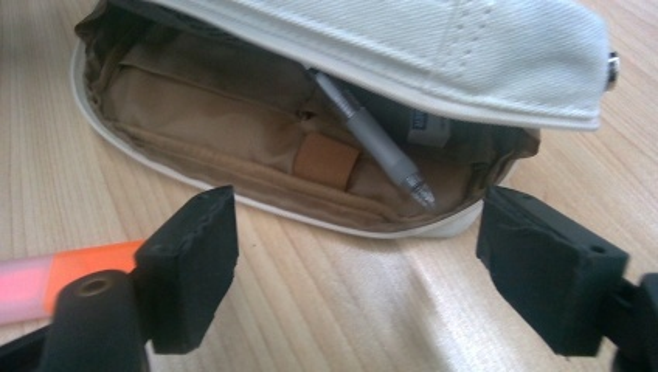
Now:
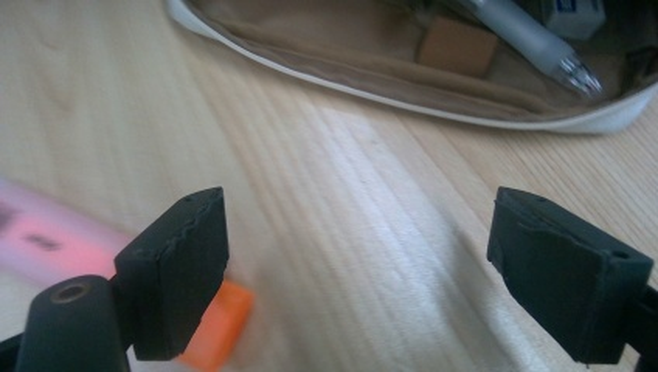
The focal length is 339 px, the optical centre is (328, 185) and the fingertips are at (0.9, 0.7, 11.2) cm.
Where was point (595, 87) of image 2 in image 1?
[431, 203]
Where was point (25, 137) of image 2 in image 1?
out of view
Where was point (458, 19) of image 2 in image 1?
[333, 128]
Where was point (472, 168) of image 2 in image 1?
[335, 269]
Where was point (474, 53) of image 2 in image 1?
[337, 166]
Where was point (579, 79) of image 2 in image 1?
[421, 195]
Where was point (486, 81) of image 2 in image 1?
[348, 192]
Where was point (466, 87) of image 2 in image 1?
[331, 197]
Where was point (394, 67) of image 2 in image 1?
[273, 177]
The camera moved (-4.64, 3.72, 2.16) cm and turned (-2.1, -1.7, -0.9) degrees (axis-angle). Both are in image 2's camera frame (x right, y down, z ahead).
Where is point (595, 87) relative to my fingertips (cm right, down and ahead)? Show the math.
Same point in image 1: (431, 203)
Lens distortion: small
Without the rotation = (431, 203) rotated by (2.1, 1.7, 0.9) degrees = (442, 192)
Disparity in x = 442 - 595 = -153 px
Pixels from centre = 442 - 328 = 114 px
Depth = (focal length * move right - pixels from centre * move ahead) / disparity = (339 * (-4.64) - 114 * 2.16) / (-153) = (-1572.96 - 246.24) / (-153) = -1819.2 / (-153) = 11.9 cm
Right of the camera = (x - centre x) * depth / focal length = (595 - 328) * 11.9 / 339 = 9.4 cm
Down from the camera = (y - centre y) * depth / focal length = (87 - 185) * 11.9 / 339 = -3.4 cm
Offset = (right, down, depth) - fingertips = (9.4, -3.4, 11.9) - (0.9, 0.7, 11.2) = (8.5, -4.1, 0.7) cm
Would the fingertips close on that exact spot? no
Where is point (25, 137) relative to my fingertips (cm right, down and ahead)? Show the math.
Same point in image 1: out of view, so can't triangulate
Depth by eye ≈ 13.9 cm
Right of the camera ≈ -12.6 cm
Down from the camera ≈ -2.0 cm
Offset = (right, down, depth) - fingertips = (-12.6, -2.0, 13.9) - (0.9, 0.7, 11.2) = (-13.5, -2.7, 2.7) cm
Would the fingertips close on that exact spot? no
